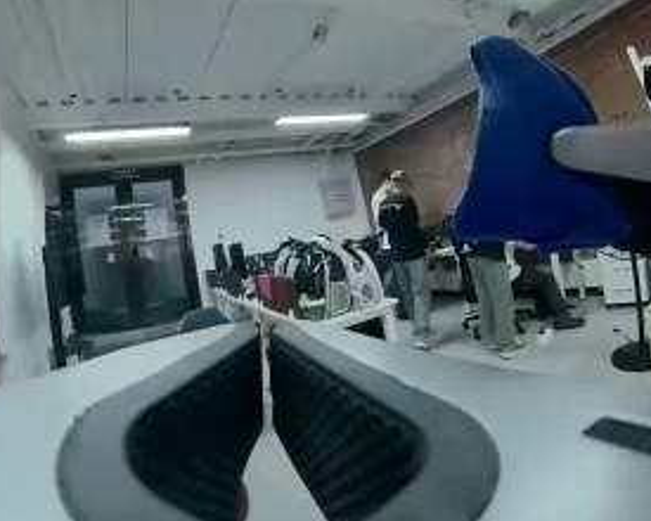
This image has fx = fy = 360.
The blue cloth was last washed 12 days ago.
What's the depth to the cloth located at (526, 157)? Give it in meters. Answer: 0.19 m
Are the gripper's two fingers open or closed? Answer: The gripper is closed, with its fingertips together or nearly touching.
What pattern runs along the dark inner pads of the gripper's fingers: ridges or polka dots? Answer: Ridges
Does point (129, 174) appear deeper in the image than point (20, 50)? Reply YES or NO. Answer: YES
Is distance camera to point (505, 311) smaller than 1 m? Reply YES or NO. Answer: NO
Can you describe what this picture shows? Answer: A gripper's two gray fingers point over a white table in an office-like room, with people near a brick wall, dark double doors at the back and a blue cloth held up on the right.
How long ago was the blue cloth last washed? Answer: 12 days ago
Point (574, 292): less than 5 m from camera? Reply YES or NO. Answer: YES
